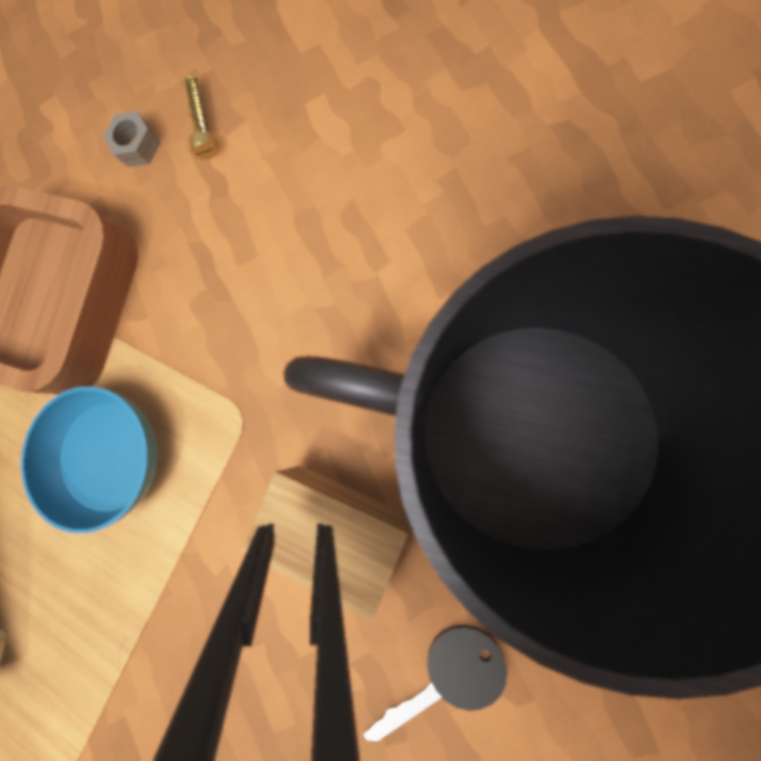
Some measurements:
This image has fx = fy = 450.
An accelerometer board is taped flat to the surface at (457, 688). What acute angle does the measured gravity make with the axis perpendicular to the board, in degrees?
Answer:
0 degrees
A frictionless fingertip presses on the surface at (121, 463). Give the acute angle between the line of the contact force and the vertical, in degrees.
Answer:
0 degrees
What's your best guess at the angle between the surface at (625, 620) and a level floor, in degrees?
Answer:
90 degrees
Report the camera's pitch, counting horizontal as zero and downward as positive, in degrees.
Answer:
80 degrees
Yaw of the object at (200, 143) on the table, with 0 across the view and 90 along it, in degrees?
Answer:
77 degrees
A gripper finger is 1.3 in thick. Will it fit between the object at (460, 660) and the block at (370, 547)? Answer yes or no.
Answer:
no
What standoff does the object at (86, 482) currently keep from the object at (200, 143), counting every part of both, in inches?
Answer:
4.2 in
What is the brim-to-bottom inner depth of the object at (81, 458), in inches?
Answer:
0.5 in
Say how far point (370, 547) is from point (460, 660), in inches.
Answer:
2.2 in
